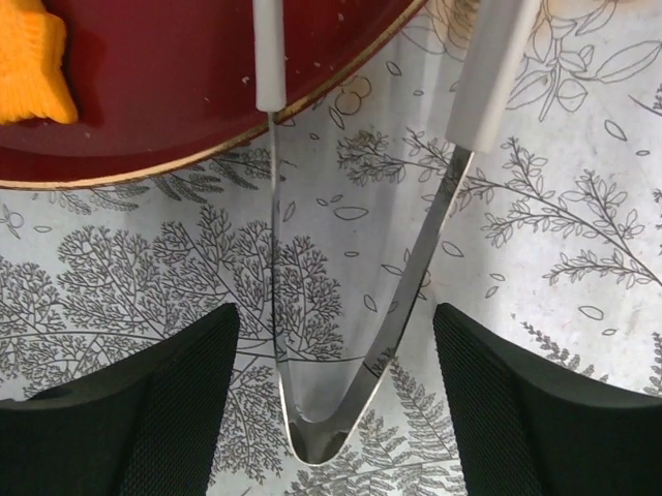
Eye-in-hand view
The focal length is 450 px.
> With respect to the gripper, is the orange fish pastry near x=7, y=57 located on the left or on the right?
left
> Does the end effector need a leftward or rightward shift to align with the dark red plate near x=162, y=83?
left
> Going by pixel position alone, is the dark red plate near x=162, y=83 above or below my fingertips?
above
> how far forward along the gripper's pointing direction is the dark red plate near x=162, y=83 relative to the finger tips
~0.054 m
